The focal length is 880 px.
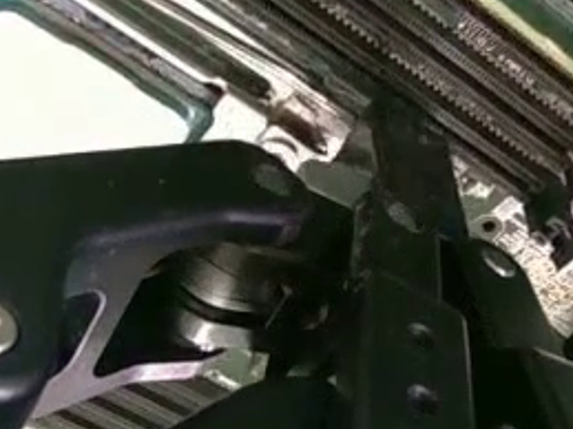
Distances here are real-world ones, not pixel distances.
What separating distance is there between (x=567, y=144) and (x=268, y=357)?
0.074 metres

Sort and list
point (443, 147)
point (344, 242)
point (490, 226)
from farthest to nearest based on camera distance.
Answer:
point (490, 226) > point (443, 147) > point (344, 242)

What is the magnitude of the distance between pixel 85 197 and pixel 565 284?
0.121 metres

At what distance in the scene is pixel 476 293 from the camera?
11.6 cm

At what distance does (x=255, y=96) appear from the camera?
15.8 centimetres

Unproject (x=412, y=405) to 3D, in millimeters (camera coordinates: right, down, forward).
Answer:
(12, 18, 83)

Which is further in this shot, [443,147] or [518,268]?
[443,147]

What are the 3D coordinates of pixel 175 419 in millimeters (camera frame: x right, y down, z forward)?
(-27, 51, 220)

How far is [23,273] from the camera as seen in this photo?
0.082m

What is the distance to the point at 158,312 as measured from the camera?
0.374 ft

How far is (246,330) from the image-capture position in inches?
4.57

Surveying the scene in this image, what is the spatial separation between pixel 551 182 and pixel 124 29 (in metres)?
0.082

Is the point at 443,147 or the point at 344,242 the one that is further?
the point at 443,147

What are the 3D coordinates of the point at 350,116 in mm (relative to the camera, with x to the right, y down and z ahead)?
(12, -18, 160)

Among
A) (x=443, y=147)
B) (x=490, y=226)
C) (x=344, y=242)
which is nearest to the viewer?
(x=344, y=242)

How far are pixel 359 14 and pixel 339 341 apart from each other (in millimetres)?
68

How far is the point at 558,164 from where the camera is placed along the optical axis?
16.0 centimetres

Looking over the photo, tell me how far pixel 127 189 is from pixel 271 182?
22 mm

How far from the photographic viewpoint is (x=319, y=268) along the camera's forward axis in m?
0.121

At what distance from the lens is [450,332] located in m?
0.097

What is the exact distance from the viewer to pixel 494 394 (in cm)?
10.5
